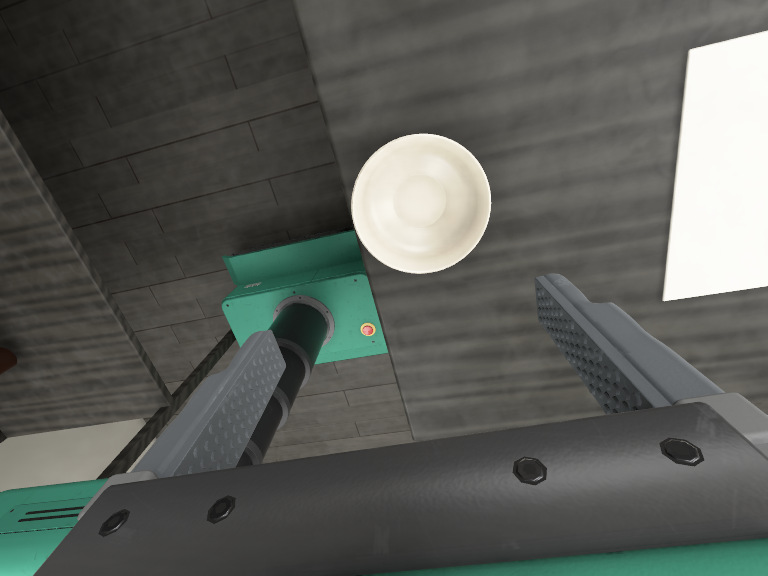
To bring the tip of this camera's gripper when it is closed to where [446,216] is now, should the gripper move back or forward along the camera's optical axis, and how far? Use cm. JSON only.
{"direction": "forward", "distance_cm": 27.5}

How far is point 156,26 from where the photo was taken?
3.377ft

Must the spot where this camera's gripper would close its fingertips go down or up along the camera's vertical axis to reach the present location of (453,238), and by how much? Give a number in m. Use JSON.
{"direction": "up", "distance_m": 0.075}

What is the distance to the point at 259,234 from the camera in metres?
1.269

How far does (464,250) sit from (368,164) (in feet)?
0.464

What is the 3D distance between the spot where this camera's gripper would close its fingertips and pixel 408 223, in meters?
0.301

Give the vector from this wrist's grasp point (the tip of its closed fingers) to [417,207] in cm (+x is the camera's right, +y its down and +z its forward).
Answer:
(3.3, -11.2, 27.6)

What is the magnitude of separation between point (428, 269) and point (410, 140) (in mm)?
141

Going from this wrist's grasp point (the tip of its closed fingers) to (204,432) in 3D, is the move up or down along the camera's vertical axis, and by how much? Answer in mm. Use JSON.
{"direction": "down", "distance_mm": 26}

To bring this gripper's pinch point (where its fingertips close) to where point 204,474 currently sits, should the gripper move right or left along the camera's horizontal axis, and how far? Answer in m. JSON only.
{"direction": "left", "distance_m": 0.042}

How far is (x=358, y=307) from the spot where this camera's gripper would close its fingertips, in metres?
0.943

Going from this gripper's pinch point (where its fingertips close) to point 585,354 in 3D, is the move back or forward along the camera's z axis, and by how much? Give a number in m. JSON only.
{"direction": "back", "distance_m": 0.049}

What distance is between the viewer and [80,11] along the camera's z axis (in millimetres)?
1028

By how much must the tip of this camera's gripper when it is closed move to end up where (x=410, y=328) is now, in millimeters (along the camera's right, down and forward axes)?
(30, 42, 354)

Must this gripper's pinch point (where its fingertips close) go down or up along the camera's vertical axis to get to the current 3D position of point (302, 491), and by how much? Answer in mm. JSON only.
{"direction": "down", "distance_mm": 18}

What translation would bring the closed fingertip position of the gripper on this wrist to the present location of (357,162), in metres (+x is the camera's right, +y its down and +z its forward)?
(-0.038, -0.163, 0.266)

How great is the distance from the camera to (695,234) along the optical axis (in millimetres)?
420

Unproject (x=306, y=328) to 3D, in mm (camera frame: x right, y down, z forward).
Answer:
(-213, 111, 978)

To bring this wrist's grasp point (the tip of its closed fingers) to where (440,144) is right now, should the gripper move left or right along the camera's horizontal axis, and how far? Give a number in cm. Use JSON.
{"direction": "right", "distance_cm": 5.1}

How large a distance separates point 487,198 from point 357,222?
142mm
